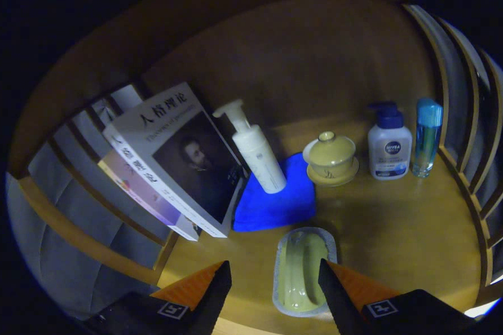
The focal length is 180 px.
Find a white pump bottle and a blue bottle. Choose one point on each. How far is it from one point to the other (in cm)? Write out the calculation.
White pump bottle: at (256, 150), depth ≈ 25.0 cm
Blue bottle: at (426, 136), depth ≈ 17.3 cm
Offset in the image plane ≈ 22.5 cm
Depth offset = 25.0 - 17.3 = 7.7 cm
Distance = √(offset in the image plane² + depth offset²) = √(22.5² + 7.7²) = 23.8 cm
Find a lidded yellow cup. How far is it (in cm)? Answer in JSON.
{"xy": [330, 158], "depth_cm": 24.9}
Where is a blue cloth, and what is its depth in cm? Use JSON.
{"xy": [278, 198], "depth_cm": 29.1}
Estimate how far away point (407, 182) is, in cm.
23.8
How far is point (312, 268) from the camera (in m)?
0.168
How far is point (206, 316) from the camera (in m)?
0.074
